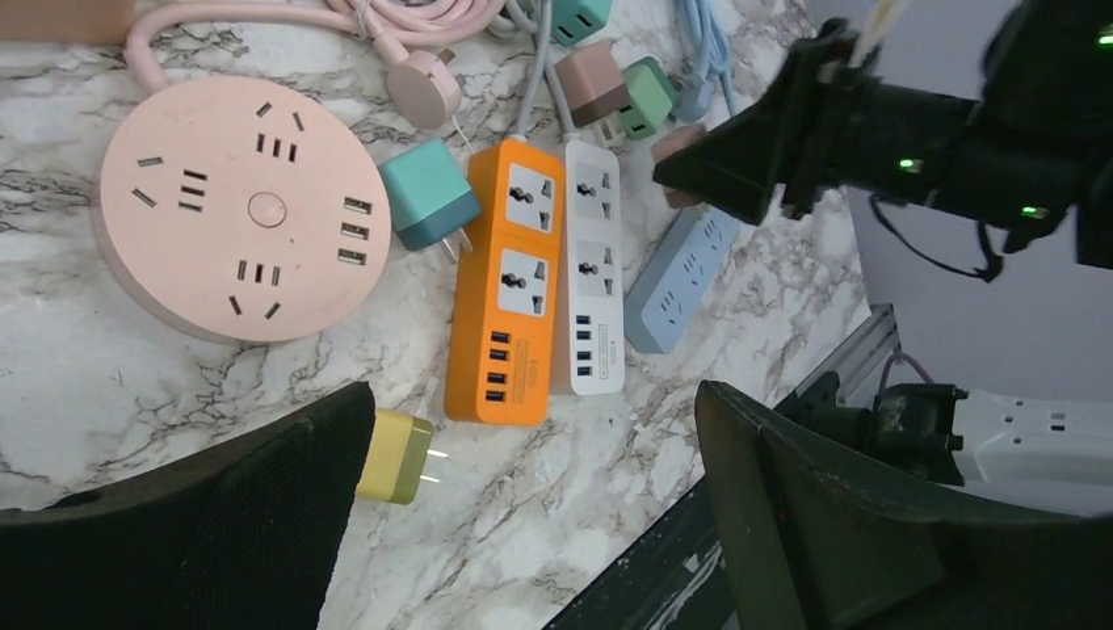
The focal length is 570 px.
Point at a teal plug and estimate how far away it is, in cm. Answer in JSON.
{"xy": [428, 193], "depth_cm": 28.5}
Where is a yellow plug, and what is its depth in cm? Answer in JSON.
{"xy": [395, 454], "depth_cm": 26.4}
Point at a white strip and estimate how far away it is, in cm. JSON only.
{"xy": [591, 263], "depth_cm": 35.5}
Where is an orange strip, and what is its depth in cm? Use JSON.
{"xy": [505, 281], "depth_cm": 31.5}
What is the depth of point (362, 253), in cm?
25.8
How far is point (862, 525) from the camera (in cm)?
7.1
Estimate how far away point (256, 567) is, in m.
0.090
